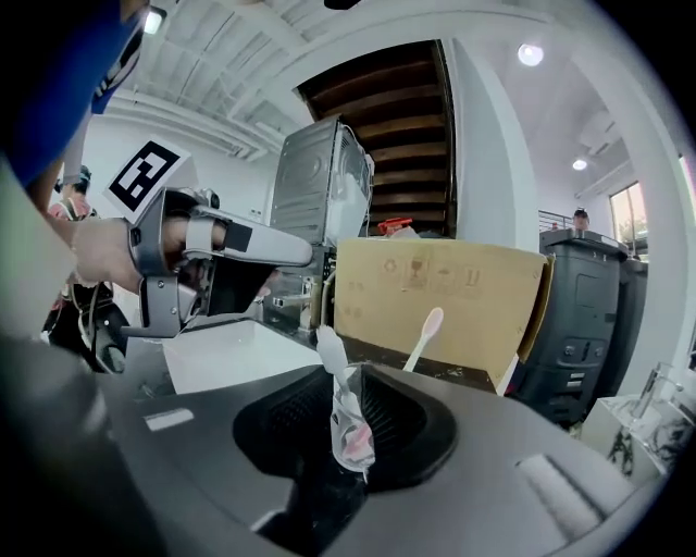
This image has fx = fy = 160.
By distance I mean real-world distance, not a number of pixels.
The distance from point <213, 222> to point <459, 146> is 231 cm.
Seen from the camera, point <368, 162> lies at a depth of 113 cm.
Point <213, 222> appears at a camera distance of 10 cm.
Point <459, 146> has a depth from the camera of 131 cm.
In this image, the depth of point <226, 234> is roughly 10 cm.
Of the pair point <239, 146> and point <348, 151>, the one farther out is point <239, 146>.
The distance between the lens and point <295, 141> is 91 cm.
